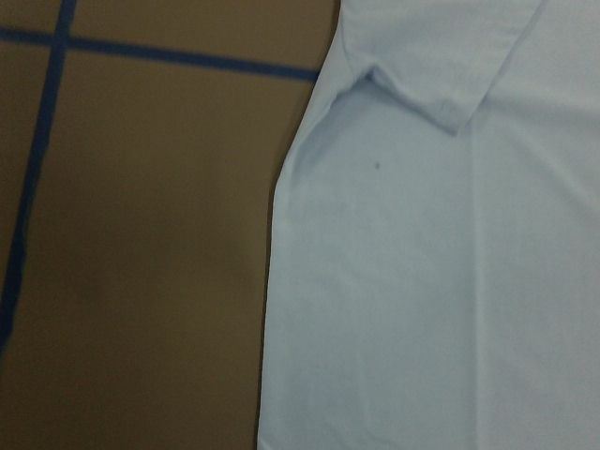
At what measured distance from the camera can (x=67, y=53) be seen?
0.929ft

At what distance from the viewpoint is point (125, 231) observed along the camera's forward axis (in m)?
0.272

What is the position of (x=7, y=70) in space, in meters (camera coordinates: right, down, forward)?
(-0.187, -0.100, 0.276)

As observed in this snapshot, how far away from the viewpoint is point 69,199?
0.271m

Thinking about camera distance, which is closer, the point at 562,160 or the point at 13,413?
the point at 13,413

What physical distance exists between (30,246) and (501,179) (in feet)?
1.023

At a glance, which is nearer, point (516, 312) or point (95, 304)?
point (95, 304)

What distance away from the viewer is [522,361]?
0.293 meters

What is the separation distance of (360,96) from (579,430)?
0.272 m

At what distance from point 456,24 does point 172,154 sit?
22.4 centimetres

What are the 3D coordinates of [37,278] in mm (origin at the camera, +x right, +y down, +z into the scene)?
(-158, 31, 262)

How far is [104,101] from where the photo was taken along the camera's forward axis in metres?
0.282

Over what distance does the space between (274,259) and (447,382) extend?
0.139 metres

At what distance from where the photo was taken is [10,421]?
9.83 inches

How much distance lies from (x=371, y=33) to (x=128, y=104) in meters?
0.173

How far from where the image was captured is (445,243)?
0.297 meters

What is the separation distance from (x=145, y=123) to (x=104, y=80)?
0.039 m

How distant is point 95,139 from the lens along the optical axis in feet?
0.912

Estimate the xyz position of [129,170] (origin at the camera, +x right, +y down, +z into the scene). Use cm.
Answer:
(-10.9, -3.7, 27.8)

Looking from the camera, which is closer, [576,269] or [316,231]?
[316,231]

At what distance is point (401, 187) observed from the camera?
0.298 meters
